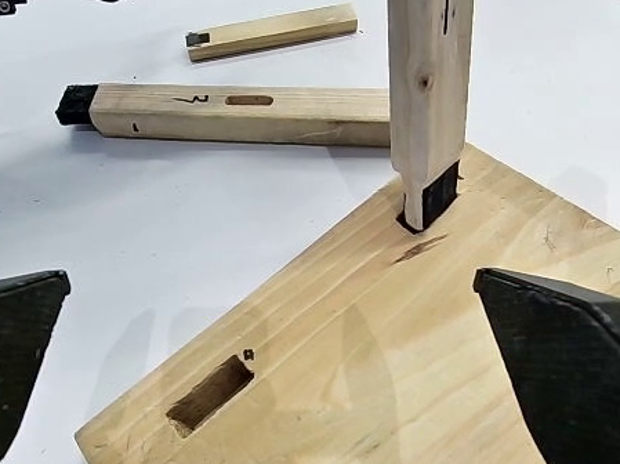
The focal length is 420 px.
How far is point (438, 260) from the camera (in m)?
0.195
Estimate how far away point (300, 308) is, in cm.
18.8
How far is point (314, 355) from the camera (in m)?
0.176
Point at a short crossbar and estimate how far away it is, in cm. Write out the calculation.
Position in the image: (272, 33)
Endpoints: (187, 49), (357, 17)
Apparent size = sqrt((357 - 187)^2 + (49 - 17)^2) = 173 px
True size ≈ 13.4 cm
Distance = focal length * true size / apparent size = 420 * 13.4 / 173 = 32.5 cm
